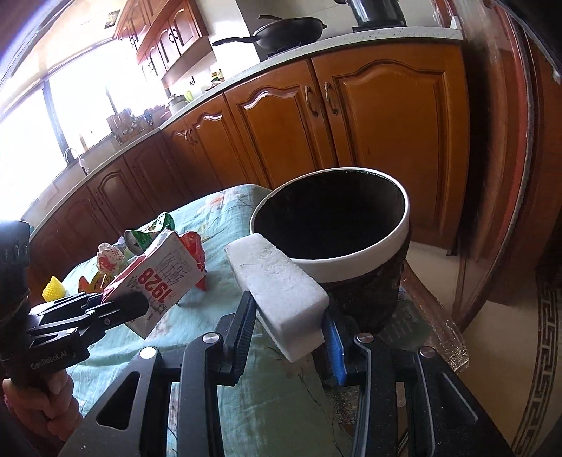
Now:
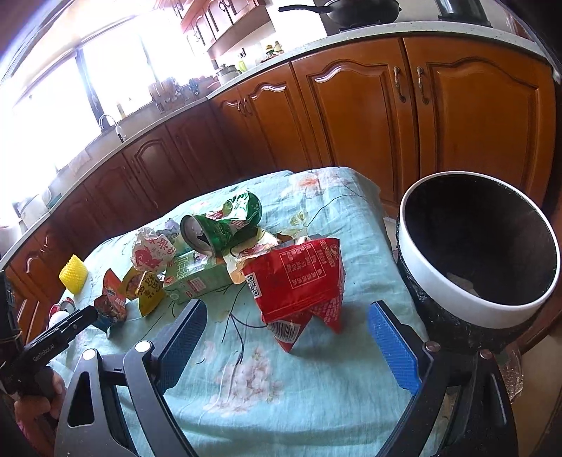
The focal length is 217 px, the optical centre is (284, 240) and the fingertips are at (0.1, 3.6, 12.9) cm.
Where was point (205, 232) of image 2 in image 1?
[137, 240]
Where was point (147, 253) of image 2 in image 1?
[106, 259]
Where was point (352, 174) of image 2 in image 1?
[250, 189]
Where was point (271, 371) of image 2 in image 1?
[168, 317]
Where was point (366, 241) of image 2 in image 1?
[234, 235]
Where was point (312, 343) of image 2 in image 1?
[192, 299]
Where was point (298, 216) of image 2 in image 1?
[203, 225]
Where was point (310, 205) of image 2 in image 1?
[211, 217]
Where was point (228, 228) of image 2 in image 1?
[149, 237]
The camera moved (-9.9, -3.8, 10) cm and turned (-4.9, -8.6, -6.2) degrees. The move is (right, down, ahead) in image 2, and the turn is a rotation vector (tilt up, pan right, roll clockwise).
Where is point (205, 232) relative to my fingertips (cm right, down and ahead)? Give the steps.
Match in image 1: (137, 240)
Lens distortion: too large to triangulate
Estimated depth ~ 18.7 cm
Right of the camera ~ -7.2 cm
Down from the camera ~ -0.8 cm
From the fingertips = (right, down, depth) - fingertips = (-7.2, -0.8, 18.7) - (0.1, 3.6, 12.9) = (-7.3, -4.4, 5.8) cm
Between the fingers? no
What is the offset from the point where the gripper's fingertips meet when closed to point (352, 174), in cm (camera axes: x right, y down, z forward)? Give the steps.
Match in image 1: (250, 189)
Lens distortion: too large to triangulate
Estimated depth ~ 31.9 cm
Right of the camera ~ 10.6 cm
Down from the camera ~ -10.4 cm
From the fingertips = (right, down, depth) - fingertips = (10.6, -10.4, 31.9) - (0.1, 3.6, 12.9) = (10.5, -14.0, 19.0) cm
Between the fingers? no
